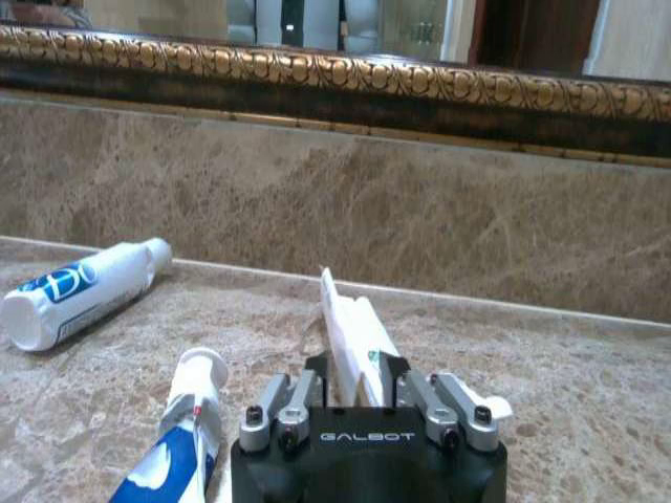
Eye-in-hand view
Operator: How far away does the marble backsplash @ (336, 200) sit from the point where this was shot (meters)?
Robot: I'd say 0.367 meters.
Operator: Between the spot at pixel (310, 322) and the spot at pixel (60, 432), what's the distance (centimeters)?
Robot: Somewhere around 18.0 centimeters.
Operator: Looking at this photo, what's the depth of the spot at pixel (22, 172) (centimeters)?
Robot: 39.0 centimeters from the camera.
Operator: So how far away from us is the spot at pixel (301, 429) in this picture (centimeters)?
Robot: 12.1 centimeters.
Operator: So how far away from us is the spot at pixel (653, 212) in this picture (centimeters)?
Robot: I'd estimate 34.4 centimeters.
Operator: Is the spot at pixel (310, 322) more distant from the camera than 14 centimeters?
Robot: Yep
